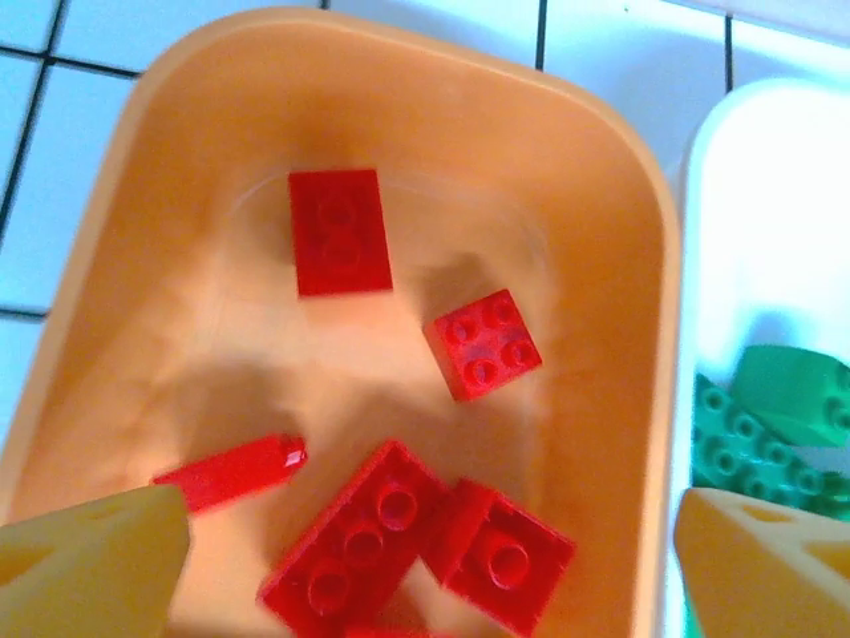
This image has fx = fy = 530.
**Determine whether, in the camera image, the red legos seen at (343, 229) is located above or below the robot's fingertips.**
Above.

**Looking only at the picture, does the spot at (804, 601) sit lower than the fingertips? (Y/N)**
Y.

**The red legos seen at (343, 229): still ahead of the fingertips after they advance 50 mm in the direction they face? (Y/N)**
Y.

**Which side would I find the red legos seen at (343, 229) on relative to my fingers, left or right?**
Left.

